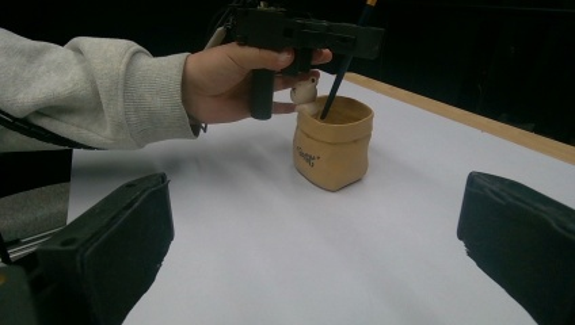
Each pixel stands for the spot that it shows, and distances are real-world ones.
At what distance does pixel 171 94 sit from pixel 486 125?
46.4 centimetres

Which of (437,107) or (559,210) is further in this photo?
(437,107)

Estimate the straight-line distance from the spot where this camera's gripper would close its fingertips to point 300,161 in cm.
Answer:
20.7

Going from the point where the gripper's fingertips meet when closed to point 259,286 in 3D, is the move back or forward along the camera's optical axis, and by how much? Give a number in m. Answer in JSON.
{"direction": "forward", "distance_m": 0.103}

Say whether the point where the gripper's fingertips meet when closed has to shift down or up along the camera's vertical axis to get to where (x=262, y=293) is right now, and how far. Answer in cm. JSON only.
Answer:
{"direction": "down", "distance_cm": 8.5}

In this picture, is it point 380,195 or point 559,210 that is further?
point 380,195

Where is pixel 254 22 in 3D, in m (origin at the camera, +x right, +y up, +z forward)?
(-0.028, 0.122, 0.254)

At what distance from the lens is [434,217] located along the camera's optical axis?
27.0 cm

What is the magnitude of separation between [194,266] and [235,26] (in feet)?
0.687

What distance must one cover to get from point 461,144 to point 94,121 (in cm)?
42.3

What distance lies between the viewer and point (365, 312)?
197mm

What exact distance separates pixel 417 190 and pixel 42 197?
1646mm

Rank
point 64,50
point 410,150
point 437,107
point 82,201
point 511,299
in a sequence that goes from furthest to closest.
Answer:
point 437,107
point 410,150
point 82,201
point 64,50
point 511,299

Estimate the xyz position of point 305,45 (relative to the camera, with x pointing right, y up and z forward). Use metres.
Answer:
(0.017, 0.102, 0.254)

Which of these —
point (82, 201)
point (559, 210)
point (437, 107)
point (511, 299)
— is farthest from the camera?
point (437, 107)

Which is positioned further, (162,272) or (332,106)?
(332,106)

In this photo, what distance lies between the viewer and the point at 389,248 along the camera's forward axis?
0.792 feet

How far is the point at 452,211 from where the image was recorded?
0.275m

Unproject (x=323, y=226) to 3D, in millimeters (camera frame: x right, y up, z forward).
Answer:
(33, -57, 264)

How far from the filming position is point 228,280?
0.720 feet

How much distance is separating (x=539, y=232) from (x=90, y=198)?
1.173 ft

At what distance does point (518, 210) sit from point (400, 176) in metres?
0.268

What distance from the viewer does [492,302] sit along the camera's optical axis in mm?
200

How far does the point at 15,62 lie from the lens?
0.832 feet

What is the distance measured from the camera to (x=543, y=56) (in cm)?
143.6

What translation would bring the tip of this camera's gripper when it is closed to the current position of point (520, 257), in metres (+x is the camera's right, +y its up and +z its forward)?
(0.046, -0.014, -0.044)

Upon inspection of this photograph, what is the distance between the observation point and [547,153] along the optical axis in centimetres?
38.7
